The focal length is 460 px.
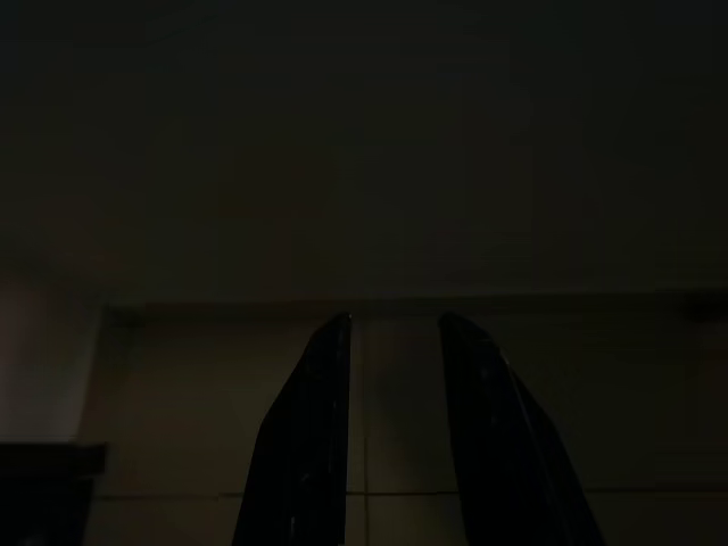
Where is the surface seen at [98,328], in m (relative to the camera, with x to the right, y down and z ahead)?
(-0.486, 0.095, 0.825)

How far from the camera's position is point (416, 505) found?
0.742 metres

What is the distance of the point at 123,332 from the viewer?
2.823 feet

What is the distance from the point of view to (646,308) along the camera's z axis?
2.808 ft

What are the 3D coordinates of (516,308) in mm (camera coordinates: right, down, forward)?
(286, 62, 858)

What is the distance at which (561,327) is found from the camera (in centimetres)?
84.6

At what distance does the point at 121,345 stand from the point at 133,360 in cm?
3.9

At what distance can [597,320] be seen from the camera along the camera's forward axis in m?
0.850

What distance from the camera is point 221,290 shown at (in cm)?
79.6

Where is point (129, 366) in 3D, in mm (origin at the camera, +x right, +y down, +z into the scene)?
(-437, 168, 840)

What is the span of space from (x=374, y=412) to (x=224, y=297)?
335mm

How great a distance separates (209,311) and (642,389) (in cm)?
80.7

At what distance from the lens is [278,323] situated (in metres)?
0.856

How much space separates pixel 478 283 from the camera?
773mm

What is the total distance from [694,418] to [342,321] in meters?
0.947

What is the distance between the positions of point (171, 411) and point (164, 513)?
0.557 feet

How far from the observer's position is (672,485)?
2.570 ft

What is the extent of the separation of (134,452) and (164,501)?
0.099m
